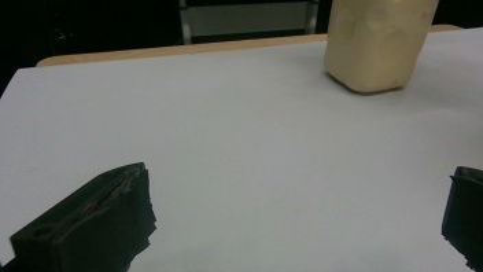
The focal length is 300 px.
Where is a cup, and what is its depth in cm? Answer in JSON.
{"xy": [376, 44], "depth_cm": 28.9}
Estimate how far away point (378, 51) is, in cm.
29.3
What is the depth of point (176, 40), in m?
1.608
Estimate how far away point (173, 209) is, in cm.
19.2
